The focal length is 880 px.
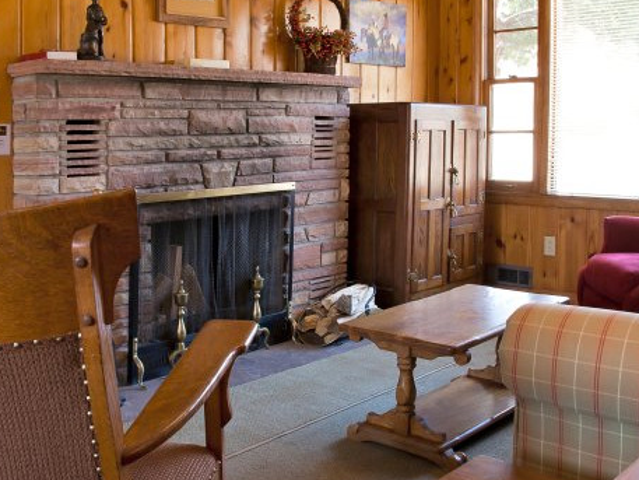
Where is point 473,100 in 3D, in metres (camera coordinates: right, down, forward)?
(0.99, -0.91, 5.73)

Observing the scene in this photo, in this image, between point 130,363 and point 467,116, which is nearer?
point 130,363

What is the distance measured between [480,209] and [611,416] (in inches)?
145

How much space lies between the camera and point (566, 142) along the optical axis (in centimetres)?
544

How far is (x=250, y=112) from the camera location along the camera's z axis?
430 centimetres

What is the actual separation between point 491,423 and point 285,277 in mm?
1620

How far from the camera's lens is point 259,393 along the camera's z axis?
3627mm

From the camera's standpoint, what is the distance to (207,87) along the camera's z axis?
4.05 metres

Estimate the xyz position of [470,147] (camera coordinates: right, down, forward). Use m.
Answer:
(0.91, -0.56, 5.37)

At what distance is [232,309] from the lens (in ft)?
13.9

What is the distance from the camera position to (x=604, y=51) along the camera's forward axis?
5228 millimetres

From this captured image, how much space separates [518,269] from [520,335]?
375 centimetres

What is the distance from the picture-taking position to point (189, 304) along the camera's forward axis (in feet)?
13.2

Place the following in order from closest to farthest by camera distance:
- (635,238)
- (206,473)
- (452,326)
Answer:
(206,473) → (452,326) → (635,238)

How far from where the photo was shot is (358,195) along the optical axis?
508 centimetres

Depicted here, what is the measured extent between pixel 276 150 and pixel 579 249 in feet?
6.82

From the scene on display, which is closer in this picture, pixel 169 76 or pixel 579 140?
pixel 169 76

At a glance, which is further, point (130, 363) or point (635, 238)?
point (635, 238)

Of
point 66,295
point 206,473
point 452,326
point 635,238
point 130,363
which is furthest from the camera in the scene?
point 635,238

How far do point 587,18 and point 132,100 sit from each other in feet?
9.68

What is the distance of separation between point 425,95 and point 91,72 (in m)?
2.90

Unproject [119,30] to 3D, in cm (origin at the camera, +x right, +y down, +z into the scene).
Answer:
(-91, -95, 392)

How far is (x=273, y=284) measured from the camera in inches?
176
